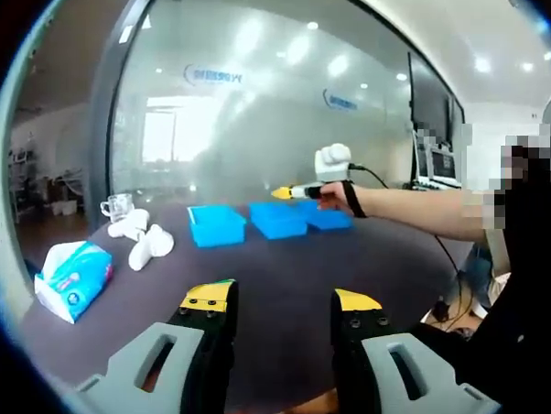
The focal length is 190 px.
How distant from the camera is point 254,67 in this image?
65.8 centimetres

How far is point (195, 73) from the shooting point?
575 millimetres

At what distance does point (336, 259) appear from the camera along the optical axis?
0.364m

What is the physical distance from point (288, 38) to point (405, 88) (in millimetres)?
1076

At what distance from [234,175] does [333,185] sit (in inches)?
18.98

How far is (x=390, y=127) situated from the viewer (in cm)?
106.6

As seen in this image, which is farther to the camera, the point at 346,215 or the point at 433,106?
the point at 433,106

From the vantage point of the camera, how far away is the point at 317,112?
0.827 metres

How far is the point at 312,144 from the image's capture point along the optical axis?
859mm

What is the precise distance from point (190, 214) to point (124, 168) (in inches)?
16.83

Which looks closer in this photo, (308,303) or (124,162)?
(308,303)

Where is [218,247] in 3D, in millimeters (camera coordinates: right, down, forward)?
(-123, 87, 396)

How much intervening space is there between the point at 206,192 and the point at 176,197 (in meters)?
0.124

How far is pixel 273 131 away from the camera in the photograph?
770 millimetres

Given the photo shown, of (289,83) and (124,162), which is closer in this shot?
(124,162)

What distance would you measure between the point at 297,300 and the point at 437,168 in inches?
57.70

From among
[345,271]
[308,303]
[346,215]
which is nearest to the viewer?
[308,303]

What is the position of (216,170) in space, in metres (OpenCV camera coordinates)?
(-0.230, -0.138, 0.719)

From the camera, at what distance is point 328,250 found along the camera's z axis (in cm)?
40.7

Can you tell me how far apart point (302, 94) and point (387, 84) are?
75.9 cm

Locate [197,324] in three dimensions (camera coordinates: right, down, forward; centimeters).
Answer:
(-3.3, 4.9, 6.6)

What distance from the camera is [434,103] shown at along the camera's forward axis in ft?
2.163

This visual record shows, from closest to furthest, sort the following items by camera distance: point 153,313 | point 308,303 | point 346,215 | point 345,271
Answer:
point 153,313
point 308,303
point 345,271
point 346,215
